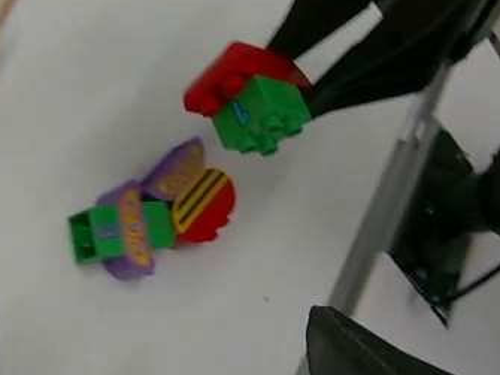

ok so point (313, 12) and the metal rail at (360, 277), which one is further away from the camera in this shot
The metal rail at (360, 277).
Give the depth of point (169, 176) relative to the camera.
About 0.395 meters.
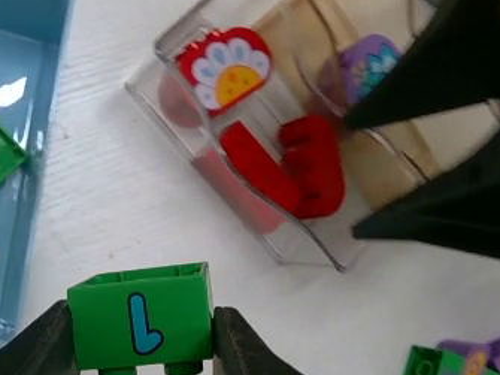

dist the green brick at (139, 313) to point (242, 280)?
About 0.244 meters.
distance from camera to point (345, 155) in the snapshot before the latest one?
About 0.586 meters.
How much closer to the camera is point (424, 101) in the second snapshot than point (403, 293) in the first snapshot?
0.262 meters.
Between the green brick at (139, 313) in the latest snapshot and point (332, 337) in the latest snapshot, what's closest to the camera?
The green brick at (139, 313) in the latest snapshot.
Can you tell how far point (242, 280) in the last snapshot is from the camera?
About 0.371 meters.
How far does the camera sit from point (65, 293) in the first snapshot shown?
About 0.355 meters.
